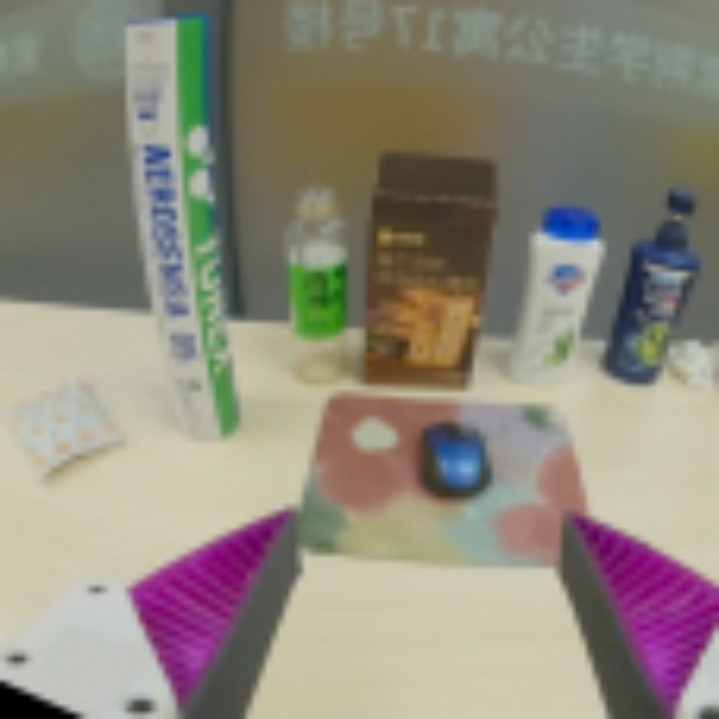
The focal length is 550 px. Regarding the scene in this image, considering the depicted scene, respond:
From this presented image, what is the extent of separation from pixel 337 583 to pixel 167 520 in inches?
6.34

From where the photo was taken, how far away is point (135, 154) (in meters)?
0.372

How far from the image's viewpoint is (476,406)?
0.580 m

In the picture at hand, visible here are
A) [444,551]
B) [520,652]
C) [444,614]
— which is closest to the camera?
[520,652]

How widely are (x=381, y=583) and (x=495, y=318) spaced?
0.491 metres

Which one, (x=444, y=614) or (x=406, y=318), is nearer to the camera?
(x=444, y=614)

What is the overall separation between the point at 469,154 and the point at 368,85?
15.7 centimetres

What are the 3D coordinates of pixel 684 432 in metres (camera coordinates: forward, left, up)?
(0.538, -0.358, -0.088)

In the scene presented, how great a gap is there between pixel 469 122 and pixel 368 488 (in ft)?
1.496

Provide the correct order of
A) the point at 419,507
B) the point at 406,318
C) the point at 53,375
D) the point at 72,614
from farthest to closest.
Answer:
the point at 53,375
the point at 406,318
the point at 419,507
the point at 72,614

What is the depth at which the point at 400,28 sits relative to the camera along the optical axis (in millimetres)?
576

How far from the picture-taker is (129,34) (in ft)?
1.042

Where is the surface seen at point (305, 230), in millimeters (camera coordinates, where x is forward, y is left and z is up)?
(515, 53, 122)

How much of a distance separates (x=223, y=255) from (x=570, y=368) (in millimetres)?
487

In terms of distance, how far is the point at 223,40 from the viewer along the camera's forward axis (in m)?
0.591

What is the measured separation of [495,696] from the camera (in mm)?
327

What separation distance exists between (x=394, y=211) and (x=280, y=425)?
0.242 m

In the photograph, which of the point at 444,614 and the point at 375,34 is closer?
the point at 444,614

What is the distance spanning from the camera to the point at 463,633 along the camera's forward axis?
1.223 feet

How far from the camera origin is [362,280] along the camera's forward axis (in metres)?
0.787

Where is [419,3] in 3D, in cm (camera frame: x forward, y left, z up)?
(55.5, -6.0, 42.1)

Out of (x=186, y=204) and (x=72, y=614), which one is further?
(x=186, y=204)

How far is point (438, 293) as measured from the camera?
537 mm
